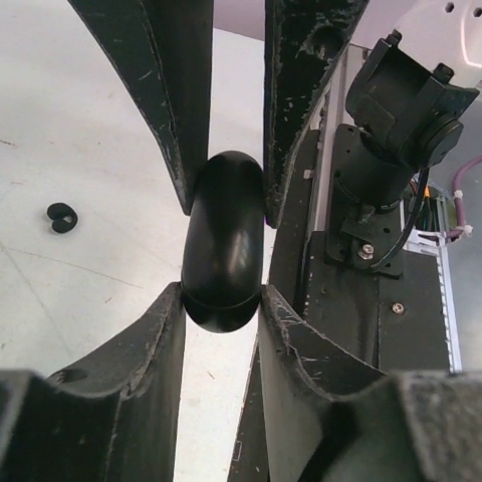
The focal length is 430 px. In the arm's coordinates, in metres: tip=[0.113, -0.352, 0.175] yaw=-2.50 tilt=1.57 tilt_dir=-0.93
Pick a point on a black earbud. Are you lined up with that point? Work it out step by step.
Black earbud: pixel (60, 213)
Going straight down, the gripper lands at: (223, 293)
Offset right in the image ≈ -0.116 m
Offset up in the image ≈ 0.163 m
Image right, in the arm's axes = (cos(yaw), sin(yaw)) = (cos(-2.50), sin(-2.50)) = (-0.801, -0.598)
Image up, in the arm's axes = (-sin(yaw), cos(yaw)) = (0.598, -0.801)
Move = offset right × image right + offset up × image up = -0.116 × (-0.801, -0.598) + 0.163 × (0.598, -0.801) = (0.190, -0.061) m
Goal = tip + move = (0.113, -0.352) + (0.190, -0.061) = (0.303, -0.413) m
Length of the move = √(0.190² + (-0.061)²) = 0.200 m
Lined up (within 0.02 m)? 0.200 ≥ 0.02, so no
